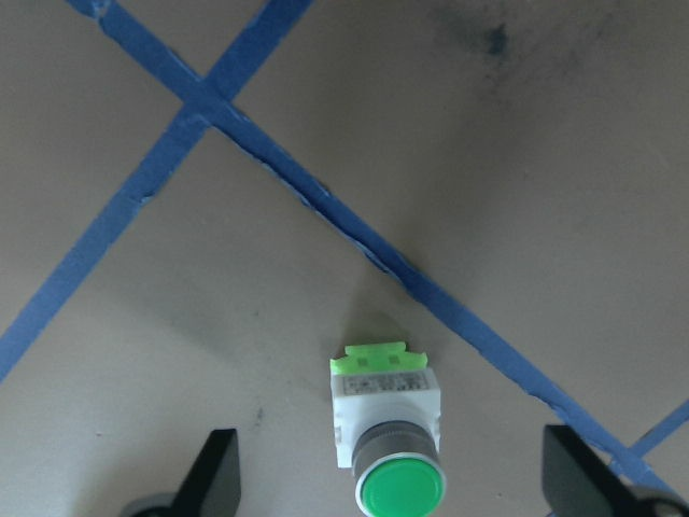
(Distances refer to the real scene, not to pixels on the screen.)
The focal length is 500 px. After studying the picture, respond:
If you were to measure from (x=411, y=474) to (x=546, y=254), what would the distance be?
9.8 cm

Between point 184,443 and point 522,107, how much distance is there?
0.185 metres

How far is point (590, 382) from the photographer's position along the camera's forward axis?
0.700 ft

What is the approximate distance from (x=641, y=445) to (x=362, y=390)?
14.8cm

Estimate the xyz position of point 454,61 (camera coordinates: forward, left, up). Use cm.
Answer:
(16.5, -3.5, 6.4)

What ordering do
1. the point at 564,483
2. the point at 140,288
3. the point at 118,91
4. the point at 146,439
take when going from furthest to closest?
the point at 146,439 > the point at 140,288 > the point at 118,91 > the point at 564,483

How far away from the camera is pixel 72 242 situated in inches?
6.85

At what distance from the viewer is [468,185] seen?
0.590 ft

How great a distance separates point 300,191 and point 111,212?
6.6 cm

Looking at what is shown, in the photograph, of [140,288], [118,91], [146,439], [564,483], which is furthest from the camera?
[146,439]

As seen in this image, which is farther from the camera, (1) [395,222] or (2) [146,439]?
(2) [146,439]

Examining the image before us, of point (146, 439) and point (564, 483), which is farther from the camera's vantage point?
point (146, 439)

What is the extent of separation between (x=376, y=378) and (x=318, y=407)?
42mm

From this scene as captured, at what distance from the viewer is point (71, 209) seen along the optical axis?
0.170 m

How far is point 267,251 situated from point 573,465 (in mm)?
117

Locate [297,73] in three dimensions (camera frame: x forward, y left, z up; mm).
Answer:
(163, 17, 59)

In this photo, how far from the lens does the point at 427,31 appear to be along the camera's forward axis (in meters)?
0.162

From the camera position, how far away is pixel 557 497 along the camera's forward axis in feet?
0.444

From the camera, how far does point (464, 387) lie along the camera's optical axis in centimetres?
20.8

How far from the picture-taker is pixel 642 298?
0.202 metres

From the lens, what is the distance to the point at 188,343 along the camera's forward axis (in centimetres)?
19.1

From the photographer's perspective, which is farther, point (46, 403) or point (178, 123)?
point (46, 403)

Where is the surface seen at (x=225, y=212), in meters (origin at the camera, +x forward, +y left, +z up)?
(0.176, 0.044, 0.015)
